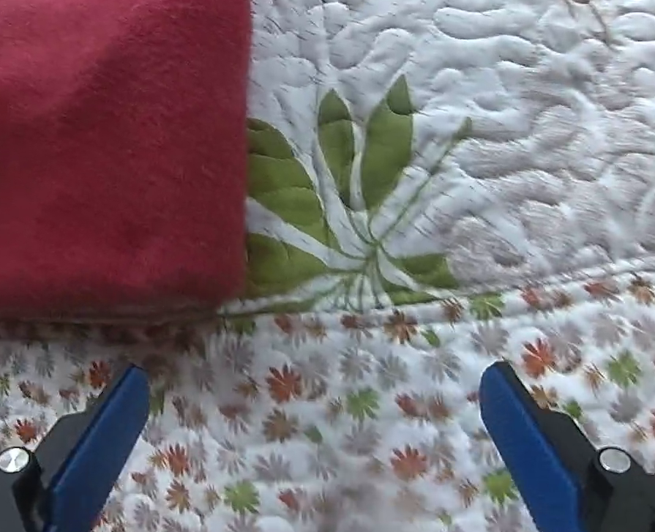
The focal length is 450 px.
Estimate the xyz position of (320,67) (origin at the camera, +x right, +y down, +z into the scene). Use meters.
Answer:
(-0.003, -0.088, 0.187)

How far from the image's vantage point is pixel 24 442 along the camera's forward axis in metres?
0.19

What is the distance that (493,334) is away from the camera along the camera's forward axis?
153 mm

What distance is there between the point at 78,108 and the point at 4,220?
0.07m

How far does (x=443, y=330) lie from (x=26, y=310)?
0.621ft

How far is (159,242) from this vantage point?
16.3cm

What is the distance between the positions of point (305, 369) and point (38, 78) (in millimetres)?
178

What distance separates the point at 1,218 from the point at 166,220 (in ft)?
0.31

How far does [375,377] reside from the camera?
160 millimetres

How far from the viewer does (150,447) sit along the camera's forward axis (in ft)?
0.57

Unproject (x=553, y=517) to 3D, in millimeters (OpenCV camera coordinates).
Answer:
(45, 50, 70)

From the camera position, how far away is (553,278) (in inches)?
5.99

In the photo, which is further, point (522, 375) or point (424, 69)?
point (424, 69)

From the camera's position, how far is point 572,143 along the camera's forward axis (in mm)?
158

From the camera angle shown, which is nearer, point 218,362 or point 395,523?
point 395,523

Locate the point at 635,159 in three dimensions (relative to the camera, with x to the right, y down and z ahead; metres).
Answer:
(0.129, -0.043, 0.152)

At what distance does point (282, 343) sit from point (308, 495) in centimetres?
6.0

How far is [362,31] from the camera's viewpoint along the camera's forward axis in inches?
7.25

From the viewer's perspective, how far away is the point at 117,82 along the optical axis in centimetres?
15.9

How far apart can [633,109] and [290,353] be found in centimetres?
17.8
